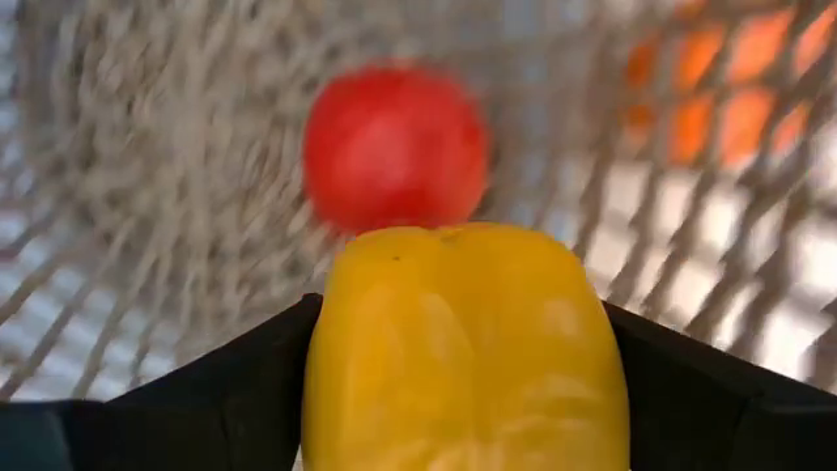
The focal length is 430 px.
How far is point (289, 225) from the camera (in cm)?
21.9
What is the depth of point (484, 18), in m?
0.187
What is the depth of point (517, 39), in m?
0.189
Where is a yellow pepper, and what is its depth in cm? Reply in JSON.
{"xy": [458, 347], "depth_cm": 7.7}
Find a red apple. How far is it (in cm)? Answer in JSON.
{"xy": [395, 148], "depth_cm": 14.5}
